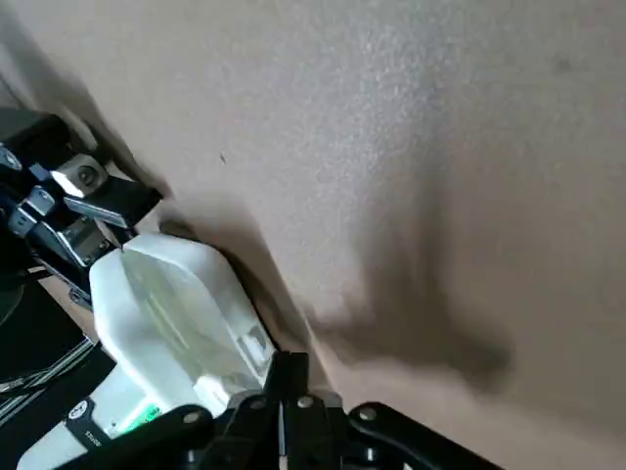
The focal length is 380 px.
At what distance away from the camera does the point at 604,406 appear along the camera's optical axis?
8.5cm

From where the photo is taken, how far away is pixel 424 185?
0.262 ft

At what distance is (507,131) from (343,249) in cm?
5.7

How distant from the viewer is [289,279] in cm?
14.1

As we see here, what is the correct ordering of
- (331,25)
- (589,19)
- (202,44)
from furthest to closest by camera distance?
1. (202,44)
2. (331,25)
3. (589,19)

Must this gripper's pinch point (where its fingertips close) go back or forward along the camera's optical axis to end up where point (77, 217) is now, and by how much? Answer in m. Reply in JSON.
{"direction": "forward", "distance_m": 0.036}

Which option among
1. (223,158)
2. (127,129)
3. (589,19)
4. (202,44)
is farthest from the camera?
(127,129)

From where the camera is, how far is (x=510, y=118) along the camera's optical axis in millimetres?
62

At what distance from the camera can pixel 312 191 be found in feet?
0.340

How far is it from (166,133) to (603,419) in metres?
0.150

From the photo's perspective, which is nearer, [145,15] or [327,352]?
[145,15]

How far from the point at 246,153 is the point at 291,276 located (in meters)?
0.049

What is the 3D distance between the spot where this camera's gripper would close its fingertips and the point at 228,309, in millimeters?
36

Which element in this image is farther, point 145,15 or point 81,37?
point 81,37

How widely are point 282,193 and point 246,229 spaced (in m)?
0.032

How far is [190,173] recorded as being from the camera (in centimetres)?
14.0

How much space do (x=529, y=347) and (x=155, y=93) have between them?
5.13 inches

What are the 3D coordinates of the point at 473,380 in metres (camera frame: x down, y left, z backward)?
(0.041, -0.046, -0.109)

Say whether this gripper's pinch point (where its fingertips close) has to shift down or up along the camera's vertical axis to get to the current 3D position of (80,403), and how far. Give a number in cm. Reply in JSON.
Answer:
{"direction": "down", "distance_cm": 27.2}

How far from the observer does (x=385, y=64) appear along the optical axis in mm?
69

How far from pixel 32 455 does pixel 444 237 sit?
90.5 cm

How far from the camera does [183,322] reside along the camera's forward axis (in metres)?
0.172

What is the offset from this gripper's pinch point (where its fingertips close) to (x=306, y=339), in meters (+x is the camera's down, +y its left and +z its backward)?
(-0.010, -0.005, -0.008)

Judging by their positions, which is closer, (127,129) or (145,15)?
(145,15)

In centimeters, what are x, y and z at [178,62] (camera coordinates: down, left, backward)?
(-4.9, 3.8, -10.6)

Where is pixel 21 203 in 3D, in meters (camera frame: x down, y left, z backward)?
(-0.016, 0.141, -0.181)

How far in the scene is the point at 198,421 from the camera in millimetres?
101
